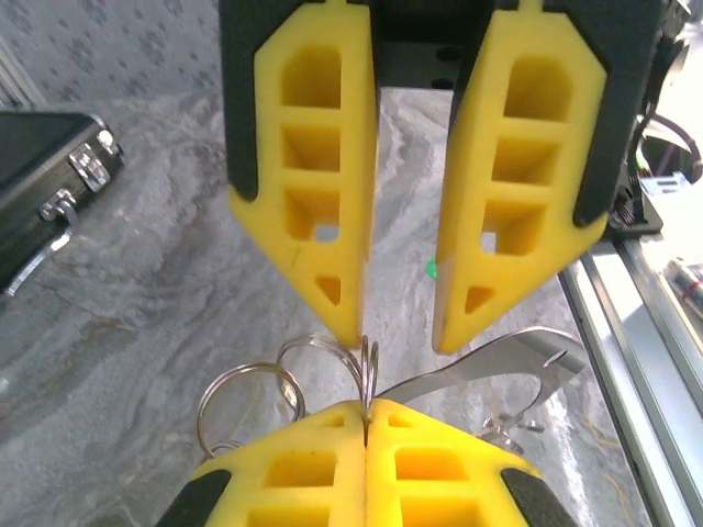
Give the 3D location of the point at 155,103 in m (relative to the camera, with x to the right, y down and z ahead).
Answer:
(-0.276, -0.220, 0.586)

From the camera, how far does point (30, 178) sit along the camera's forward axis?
0.374 m

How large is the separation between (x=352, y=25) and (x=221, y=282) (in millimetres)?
309

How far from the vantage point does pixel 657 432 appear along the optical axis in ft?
0.797

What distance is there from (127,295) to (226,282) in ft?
0.276

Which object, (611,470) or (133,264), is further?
(133,264)

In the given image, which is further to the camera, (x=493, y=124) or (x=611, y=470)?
(x=611, y=470)

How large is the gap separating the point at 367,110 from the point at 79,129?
17.75 inches

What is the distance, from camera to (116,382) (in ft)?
0.988

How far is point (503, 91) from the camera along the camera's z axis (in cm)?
7.1

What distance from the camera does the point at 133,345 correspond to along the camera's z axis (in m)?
0.321

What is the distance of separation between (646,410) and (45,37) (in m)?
0.860

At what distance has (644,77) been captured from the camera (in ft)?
0.225

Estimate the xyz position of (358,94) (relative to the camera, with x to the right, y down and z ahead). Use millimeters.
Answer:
(0, -29, 73)

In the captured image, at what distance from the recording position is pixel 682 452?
0.234m

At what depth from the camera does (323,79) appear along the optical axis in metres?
0.080

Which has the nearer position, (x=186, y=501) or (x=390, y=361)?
(x=186, y=501)
